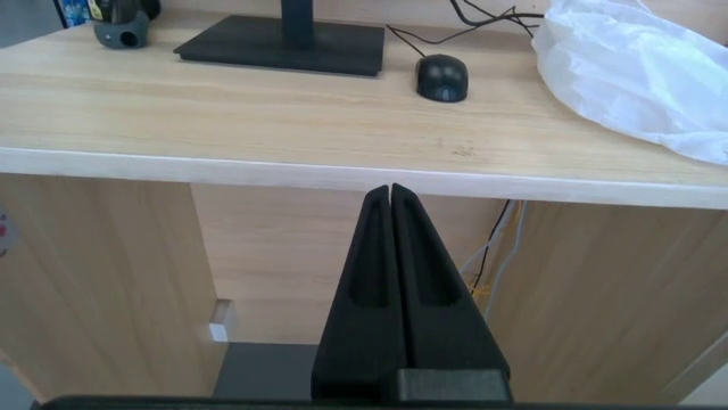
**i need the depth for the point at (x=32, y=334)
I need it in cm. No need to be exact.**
It's roughly 42 centimeters from the lens.

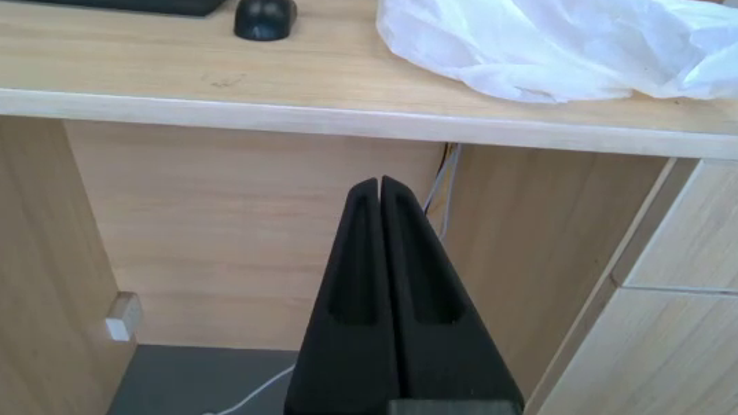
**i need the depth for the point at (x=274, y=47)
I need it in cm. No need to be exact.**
It's roughly 37 centimeters from the lens.

